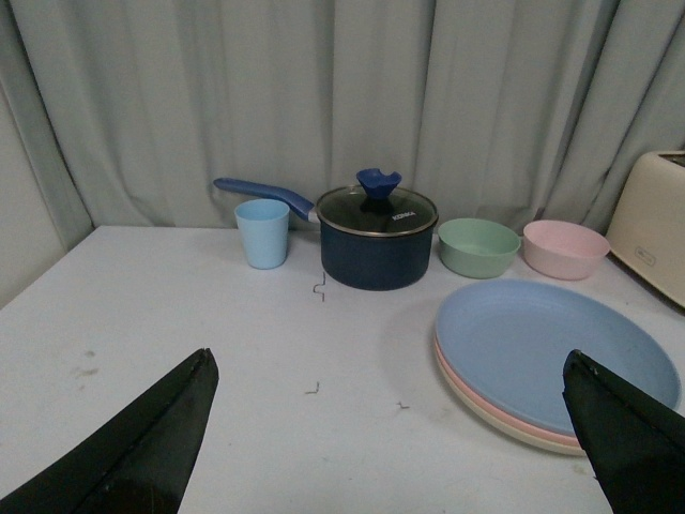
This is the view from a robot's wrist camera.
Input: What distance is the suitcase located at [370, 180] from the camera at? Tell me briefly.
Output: There isn't a suitcase in this view.
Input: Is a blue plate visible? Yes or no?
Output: Yes.
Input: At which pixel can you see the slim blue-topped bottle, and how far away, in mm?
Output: I don't see the slim blue-topped bottle anywhere in the frame.
